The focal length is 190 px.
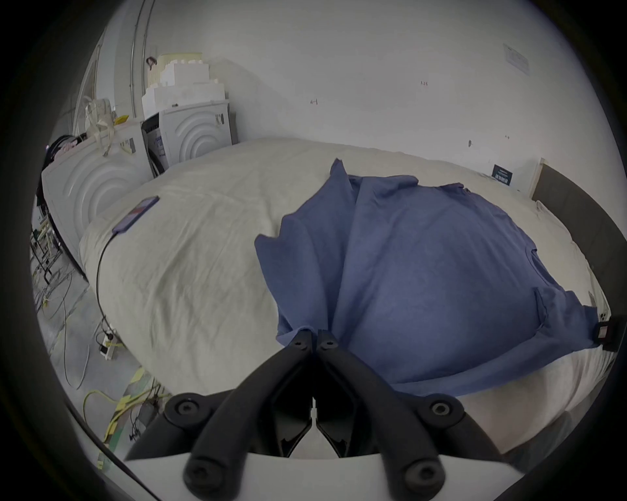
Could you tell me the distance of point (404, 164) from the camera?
25.28 inches

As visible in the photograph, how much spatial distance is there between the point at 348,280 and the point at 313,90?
1.213 metres

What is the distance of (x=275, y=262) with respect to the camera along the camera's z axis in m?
0.208

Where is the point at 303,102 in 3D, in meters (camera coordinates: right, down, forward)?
(-0.067, -0.942, 0.920)

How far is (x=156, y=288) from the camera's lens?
7.38 inches

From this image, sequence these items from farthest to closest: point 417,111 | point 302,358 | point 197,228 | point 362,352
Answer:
point 417,111
point 197,228
point 362,352
point 302,358

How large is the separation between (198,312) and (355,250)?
0.655 ft

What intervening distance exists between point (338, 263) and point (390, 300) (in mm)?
75

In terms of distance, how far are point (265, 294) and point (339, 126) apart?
113.8 cm

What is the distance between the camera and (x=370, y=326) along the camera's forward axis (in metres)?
0.162

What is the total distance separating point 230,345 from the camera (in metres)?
0.149

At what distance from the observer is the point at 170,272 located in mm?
208

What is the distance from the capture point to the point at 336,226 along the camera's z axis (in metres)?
0.267

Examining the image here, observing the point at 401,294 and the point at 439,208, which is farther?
the point at 439,208

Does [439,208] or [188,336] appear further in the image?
[439,208]

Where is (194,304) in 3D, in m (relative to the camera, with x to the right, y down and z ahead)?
(-0.136, 0.061, 0.178)

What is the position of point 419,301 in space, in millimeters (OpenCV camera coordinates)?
(118, 57, 181)

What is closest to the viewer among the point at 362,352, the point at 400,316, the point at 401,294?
the point at 362,352

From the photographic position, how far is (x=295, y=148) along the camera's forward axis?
29.85 inches

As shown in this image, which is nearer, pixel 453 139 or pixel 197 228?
pixel 197 228

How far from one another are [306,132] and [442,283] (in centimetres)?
120.1

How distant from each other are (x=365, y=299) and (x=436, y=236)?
0.562ft

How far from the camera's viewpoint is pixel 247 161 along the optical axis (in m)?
0.580
